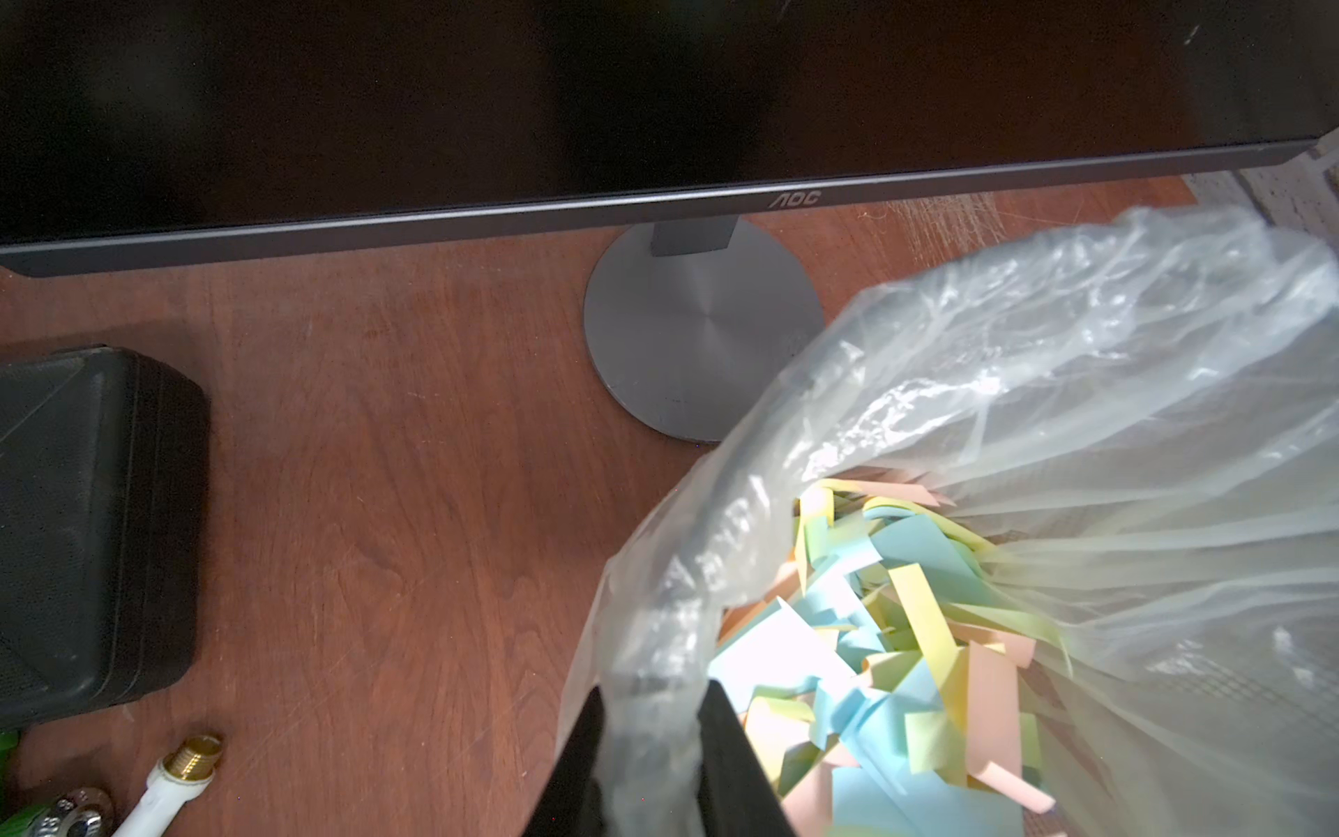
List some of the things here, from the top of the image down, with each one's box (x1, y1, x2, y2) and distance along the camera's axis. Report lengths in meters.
1. colored paper slip: [819, 478, 940, 506], 0.184 m
2. colored paper slip: [870, 515, 998, 605], 0.192 m
3. colored paper slip: [888, 564, 957, 688], 0.177 m
4. colored paper slip: [708, 599, 855, 713], 0.175 m
5. colored paper slip: [944, 603, 1073, 677], 0.191 m
6. colored paper slip: [948, 619, 1036, 668], 0.187 m
7. colored paper slip: [965, 642, 1054, 813], 0.167 m
8. colored paper slip: [862, 650, 923, 691], 0.181 m
9. colored paper slip: [744, 697, 813, 785], 0.178 m
10. colored paper slip: [905, 711, 965, 773], 0.173 m
11. white brass-threaded pipe: [115, 736, 222, 837], 0.247 m

